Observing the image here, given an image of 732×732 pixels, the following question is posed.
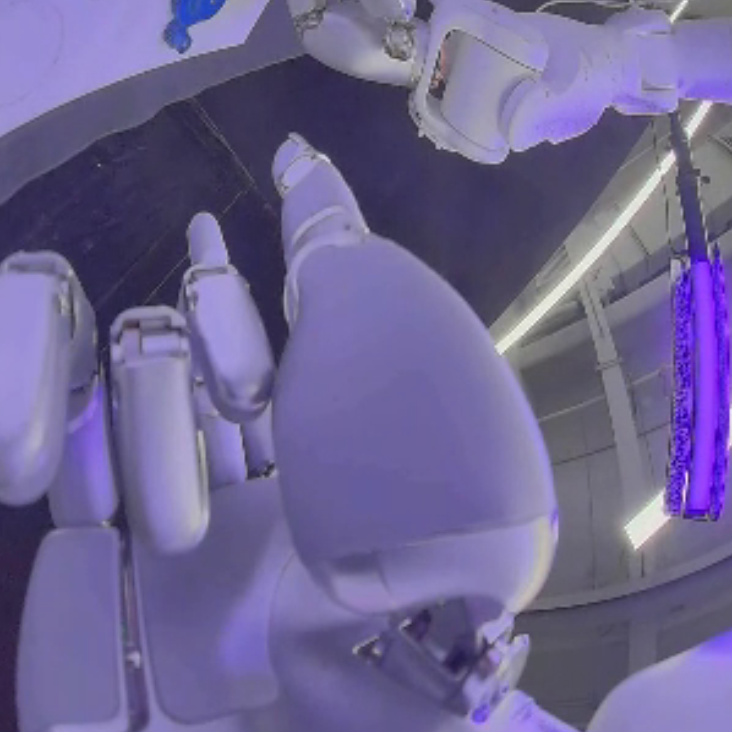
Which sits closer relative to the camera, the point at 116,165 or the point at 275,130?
the point at 116,165

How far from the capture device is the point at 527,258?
1.266 m

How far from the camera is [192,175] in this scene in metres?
0.728

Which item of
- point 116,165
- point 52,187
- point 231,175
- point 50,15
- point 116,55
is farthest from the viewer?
point 231,175

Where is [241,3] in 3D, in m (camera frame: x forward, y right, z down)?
(0.236, -0.121, -0.301)

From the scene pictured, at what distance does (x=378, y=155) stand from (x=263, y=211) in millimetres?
401

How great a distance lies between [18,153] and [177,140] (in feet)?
2.378

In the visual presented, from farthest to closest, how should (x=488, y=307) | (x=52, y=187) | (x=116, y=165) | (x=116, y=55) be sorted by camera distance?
(x=488, y=307)
(x=116, y=165)
(x=52, y=187)
(x=116, y=55)

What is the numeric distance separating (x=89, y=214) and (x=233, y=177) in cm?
42.9

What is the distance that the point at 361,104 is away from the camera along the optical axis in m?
0.866

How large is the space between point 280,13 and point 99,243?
572 millimetres

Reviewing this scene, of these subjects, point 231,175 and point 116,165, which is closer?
point 116,165

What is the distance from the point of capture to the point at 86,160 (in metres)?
0.509

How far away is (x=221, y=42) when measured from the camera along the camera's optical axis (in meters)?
0.270

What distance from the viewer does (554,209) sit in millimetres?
1177

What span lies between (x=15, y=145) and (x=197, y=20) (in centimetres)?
16.8

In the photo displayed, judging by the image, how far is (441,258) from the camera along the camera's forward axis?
120.8 centimetres

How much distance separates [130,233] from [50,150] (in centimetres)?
54.9

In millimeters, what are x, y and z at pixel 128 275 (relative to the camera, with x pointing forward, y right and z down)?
(611, -541, -148)

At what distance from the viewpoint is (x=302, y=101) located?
32.56 inches

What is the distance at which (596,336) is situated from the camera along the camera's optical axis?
2.288 meters

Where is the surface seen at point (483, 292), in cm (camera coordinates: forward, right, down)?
(131.6, 48.8, -22.5)

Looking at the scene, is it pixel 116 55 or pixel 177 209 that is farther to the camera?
pixel 177 209
